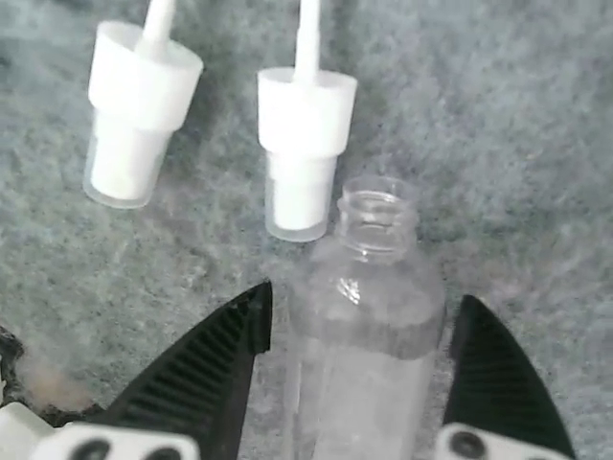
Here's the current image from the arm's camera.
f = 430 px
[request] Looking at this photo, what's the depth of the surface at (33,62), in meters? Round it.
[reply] 0.12
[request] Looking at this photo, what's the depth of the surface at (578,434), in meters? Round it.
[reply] 0.17
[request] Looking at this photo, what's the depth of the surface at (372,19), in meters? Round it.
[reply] 0.11
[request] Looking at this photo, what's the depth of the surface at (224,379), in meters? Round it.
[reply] 0.09
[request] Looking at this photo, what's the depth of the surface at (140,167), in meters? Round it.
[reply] 0.11
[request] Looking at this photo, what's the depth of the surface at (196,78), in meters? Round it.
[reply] 0.10
